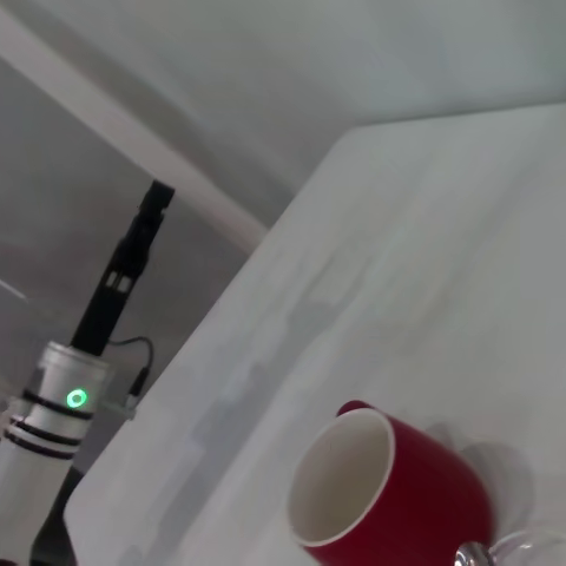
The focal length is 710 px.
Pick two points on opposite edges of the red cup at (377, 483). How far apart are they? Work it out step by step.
Real span ≈ 10.2 cm
Opposite edges: (293, 483), (482, 483)
Span in pixels = 482 - 293 = 189 px
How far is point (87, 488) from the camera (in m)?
0.79
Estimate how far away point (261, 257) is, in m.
0.83
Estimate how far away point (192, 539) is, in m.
0.58
